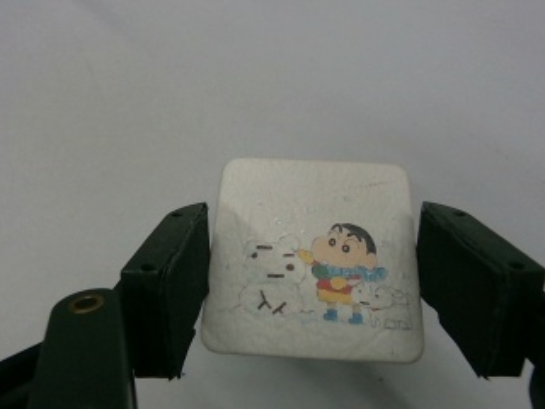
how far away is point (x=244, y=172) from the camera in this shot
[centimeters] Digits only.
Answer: 10.2
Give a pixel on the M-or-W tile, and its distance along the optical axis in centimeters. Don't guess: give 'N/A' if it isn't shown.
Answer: N/A
